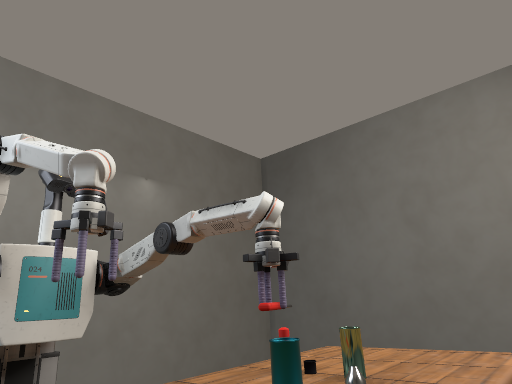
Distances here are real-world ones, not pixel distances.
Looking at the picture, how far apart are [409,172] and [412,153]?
0.536 ft

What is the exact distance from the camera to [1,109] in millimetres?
2275

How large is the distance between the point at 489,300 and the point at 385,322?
771 mm

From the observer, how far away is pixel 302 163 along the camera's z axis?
3805mm

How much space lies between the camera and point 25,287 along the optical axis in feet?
3.681

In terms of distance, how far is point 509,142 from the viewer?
103.21 inches

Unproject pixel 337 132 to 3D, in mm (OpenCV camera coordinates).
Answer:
(799, -583, 3594)

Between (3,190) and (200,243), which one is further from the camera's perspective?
(200,243)

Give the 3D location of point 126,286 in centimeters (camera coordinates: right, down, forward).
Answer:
(-48.7, 35.5, 137.7)

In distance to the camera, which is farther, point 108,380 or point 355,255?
point 355,255

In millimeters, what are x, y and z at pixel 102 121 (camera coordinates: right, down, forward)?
(-1167, -536, 2787)

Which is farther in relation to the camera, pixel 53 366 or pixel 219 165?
pixel 219 165

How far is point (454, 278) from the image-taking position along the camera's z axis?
105.81 inches

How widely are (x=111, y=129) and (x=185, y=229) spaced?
2.007m

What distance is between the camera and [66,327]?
118.1 centimetres

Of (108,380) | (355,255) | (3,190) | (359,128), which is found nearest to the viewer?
(3,190)

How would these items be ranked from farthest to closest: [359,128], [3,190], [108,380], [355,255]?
[359,128], [355,255], [108,380], [3,190]

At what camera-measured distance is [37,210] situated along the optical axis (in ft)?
7.540

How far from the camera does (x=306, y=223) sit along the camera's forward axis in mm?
3631

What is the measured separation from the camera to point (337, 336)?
10.486 ft

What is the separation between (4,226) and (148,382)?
1418 mm

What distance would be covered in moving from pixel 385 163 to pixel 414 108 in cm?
51.9

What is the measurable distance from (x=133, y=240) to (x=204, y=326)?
3.142 feet
